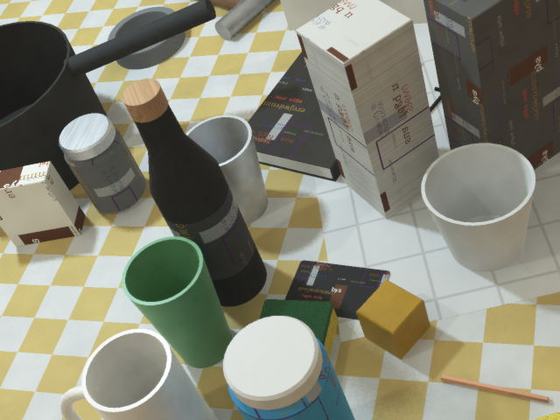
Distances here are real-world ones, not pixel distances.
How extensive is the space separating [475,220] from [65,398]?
378 millimetres

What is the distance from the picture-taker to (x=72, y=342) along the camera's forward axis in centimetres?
80.5

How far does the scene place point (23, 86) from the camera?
1.061 m

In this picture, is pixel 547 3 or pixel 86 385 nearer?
pixel 86 385

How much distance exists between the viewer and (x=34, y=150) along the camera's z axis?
901mm

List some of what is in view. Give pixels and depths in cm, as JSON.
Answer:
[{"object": "box", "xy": [38, 206], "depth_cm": 86.7}, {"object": "jar", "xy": [283, 374], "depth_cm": 54.0}]

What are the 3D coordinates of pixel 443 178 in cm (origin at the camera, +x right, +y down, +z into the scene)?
(13.8, -2.7, 73.5)

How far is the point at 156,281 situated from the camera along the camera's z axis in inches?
28.57

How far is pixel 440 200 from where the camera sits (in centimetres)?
73.9

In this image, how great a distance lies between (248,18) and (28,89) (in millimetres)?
284

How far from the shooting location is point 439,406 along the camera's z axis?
661mm

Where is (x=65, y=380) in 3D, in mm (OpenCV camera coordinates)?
(-192, 152, 777)

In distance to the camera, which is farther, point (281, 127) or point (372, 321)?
point (281, 127)

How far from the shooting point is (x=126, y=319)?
805 mm

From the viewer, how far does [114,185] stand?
87.5 centimetres

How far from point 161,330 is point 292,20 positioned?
0.471 metres

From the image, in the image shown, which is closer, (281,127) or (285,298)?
(285,298)

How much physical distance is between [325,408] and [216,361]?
0.202m
